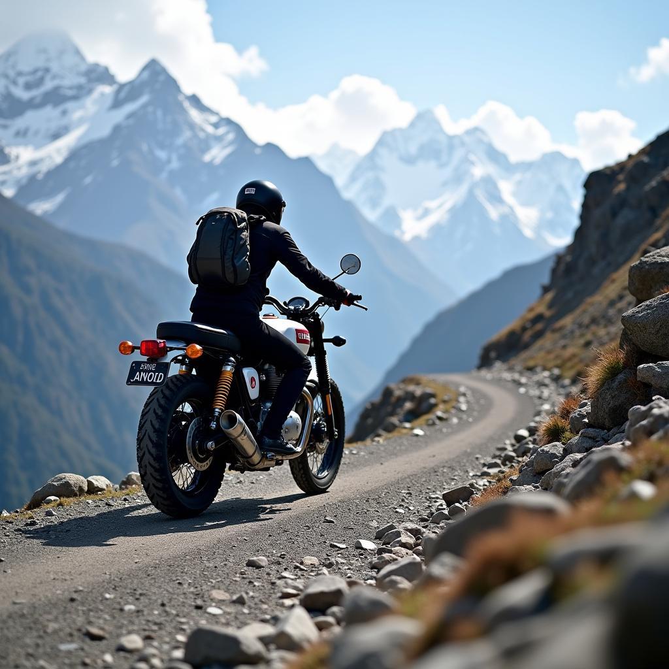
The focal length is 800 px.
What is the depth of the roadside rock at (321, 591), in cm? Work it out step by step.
Edge pixels: (302, 593), (346, 593)
Actual span ≈ 32.3 cm
Span in pixels = 346 − 302 = 44 px
Distance = focal length × actual span ÷ span in pixels = 800 × 32.3 ÷ 44 = 587.3 cm
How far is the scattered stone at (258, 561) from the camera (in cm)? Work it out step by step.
Edge pixels: (245, 564), (268, 561)
Actual span ≈ 20.2 cm
Span in pixels = √((268 − 245)² + (564 − 561)²) = 23 px
Distance = focal length × actual span ÷ span in pixels = 800 × 20.2 ÷ 23 = 702.6 cm
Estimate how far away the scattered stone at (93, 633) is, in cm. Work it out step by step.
Edge pixels: (84, 632), (106, 636)
Actual span ≈ 14.6 cm
Span in pixels = √((106 − 84)² + (636 − 632)²) = 22 px
Distance = focal length × actual span ÷ span in pixels = 800 × 14.6 ÷ 22 = 530.9 cm
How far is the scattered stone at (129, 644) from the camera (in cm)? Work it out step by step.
Edge pixels: (117, 644), (144, 644)
Actual span ≈ 16.2 cm
Span in pixels = 144 − 117 = 27 px
Distance = focal length × actual span ÷ span in pixels = 800 × 16.2 ÷ 27 = 480.0 cm
